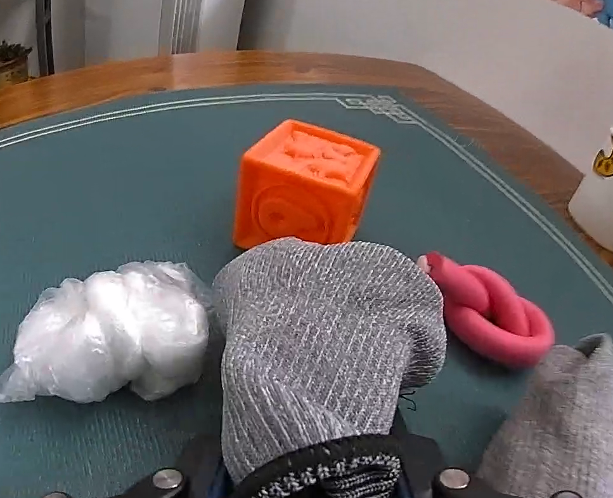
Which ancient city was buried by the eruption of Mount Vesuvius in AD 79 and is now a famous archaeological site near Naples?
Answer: The city was Pompeii.
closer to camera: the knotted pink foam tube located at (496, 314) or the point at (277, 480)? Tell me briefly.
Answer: Looks like the point at (277, 480).
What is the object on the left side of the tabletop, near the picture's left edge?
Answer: It is a bunched-up, knotted piece of translucent white plastic, like a plastic bag.
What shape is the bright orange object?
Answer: A cube
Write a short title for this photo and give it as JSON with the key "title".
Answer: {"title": "Assorted Items on a Green Tabletop"}
